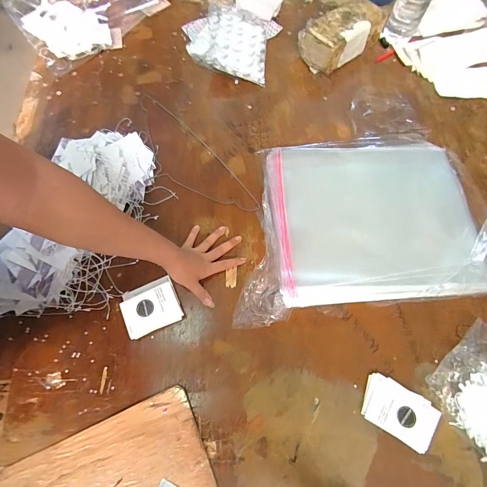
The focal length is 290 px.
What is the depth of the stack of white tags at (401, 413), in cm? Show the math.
Edge pixels: (365, 389), (434, 433)
Actual size ≈ 13.1 cm
Size in the image = √((434 - 365)² + (433 - 389)²) = 82 px
Depth = focal length · actual size / size in the image = 290 · 13.1 / 82 = 46.3 cm
